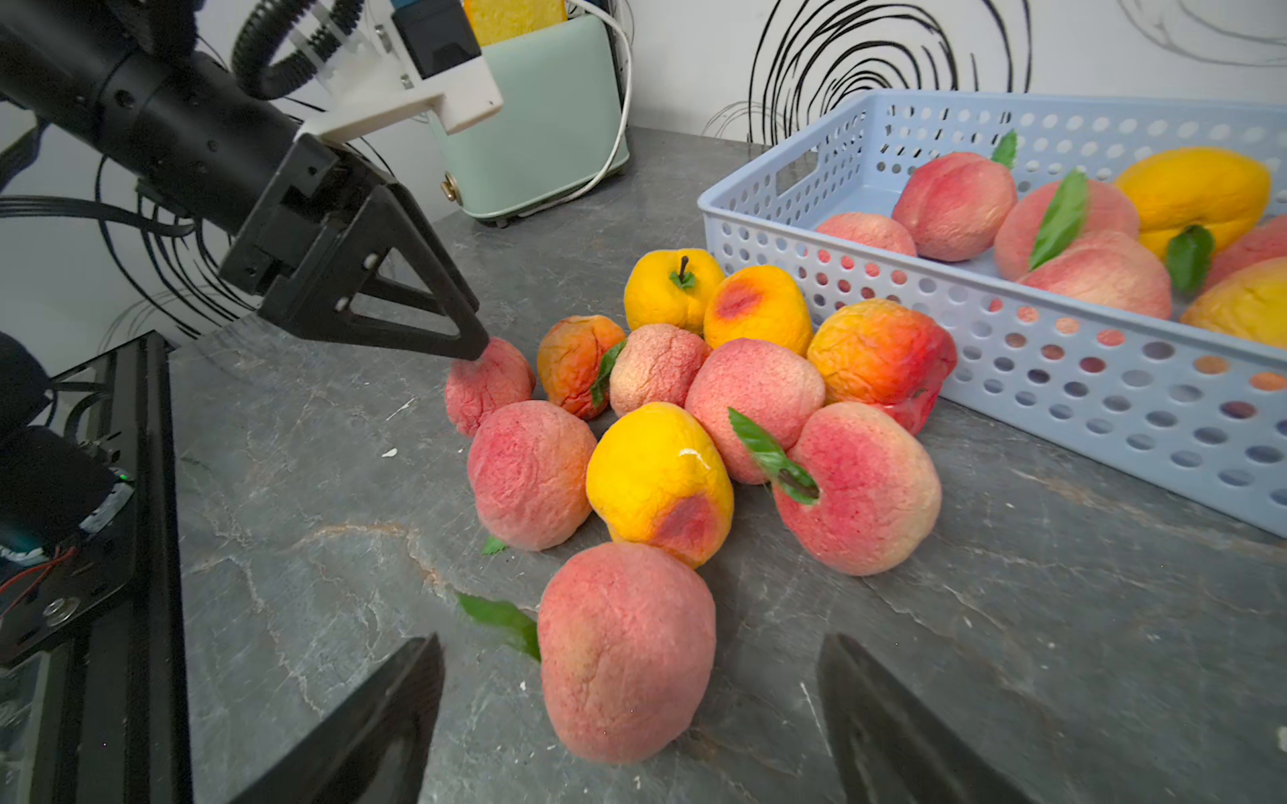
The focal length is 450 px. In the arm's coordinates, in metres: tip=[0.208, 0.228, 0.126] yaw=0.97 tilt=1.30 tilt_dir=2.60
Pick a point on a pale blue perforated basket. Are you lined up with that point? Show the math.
Pale blue perforated basket: pixel (1044, 347)
Where the gripper would land, going straight down: (692, 779)
Offset right in the picture ≈ 0.189 m
Offset up in the picture ≈ 0.142 m
Picture right, in the arm's axes = (cos(yaw), sin(yaw)) = (cos(0.97), sin(0.97)) = (0.565, 0.825)
Picture up, in the arm's axes = (-sin(yaw), cos(yaw)) = (-0.825, 0.565)
Move = offset right * picture right + offset up * picture up = 0.189 * (0.565, 0.825) + 0.142 * (-0.825, 0.565) = (-0.010, 0.236) m
Target = tip + move = (0.208, 0.228) + (-0.010, 0.236) = (0.198, 0.464) m
Length of the move = sqrt((-0.010)^2 + 0.236^2) = 0.236 m
Lined up (within 0.02 m)? 0.236 >= 0.02, so no
